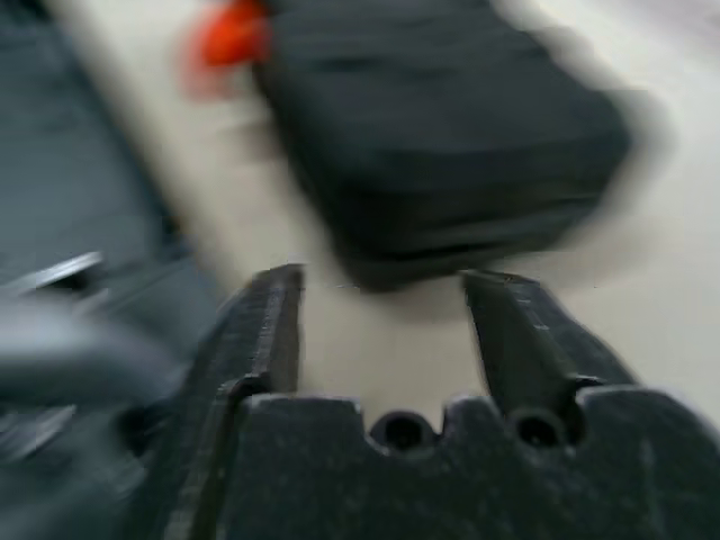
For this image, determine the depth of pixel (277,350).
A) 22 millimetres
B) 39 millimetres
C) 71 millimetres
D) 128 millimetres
C)

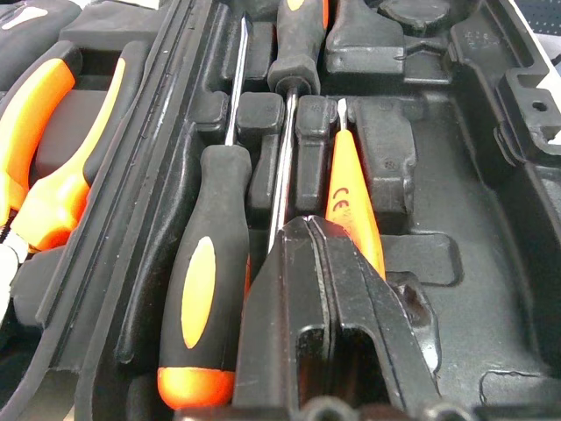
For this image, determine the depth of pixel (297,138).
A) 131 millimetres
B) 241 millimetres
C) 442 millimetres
A)

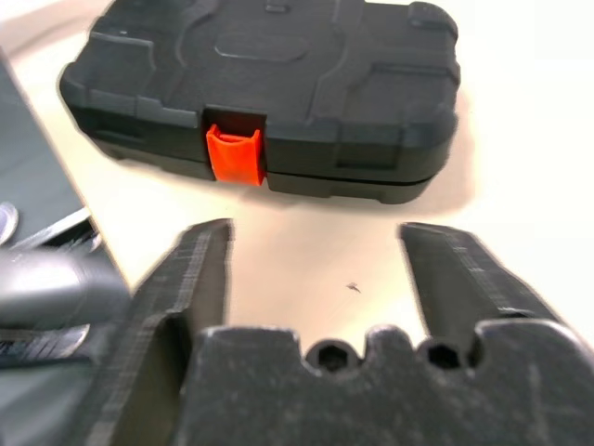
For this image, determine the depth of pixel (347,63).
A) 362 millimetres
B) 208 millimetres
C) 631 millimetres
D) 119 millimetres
B)

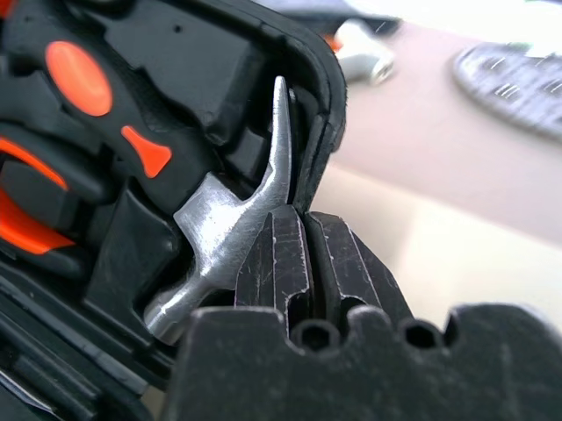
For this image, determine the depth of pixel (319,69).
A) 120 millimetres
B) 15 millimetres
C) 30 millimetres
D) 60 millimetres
A)

